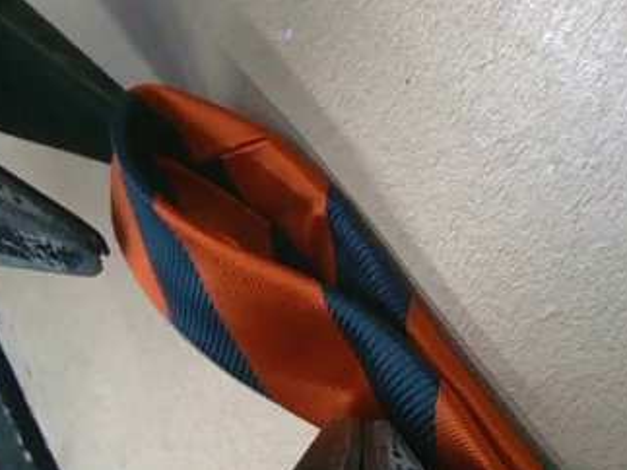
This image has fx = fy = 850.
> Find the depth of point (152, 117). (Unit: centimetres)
16.4 centimetres
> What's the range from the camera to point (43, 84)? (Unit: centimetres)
17.2 centimetres
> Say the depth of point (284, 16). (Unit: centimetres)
16.1 centimetres
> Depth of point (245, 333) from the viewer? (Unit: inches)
5.8 inches
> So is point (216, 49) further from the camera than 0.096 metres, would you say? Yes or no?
yes
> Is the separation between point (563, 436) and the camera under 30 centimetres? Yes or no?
yes
